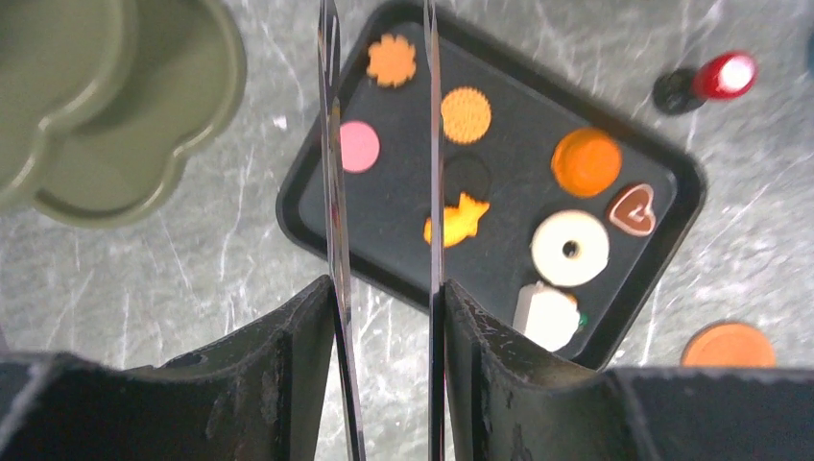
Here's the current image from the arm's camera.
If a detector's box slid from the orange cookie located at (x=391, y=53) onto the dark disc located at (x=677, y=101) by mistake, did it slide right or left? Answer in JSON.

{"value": "right"}

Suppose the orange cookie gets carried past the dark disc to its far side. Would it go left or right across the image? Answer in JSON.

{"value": "right"}

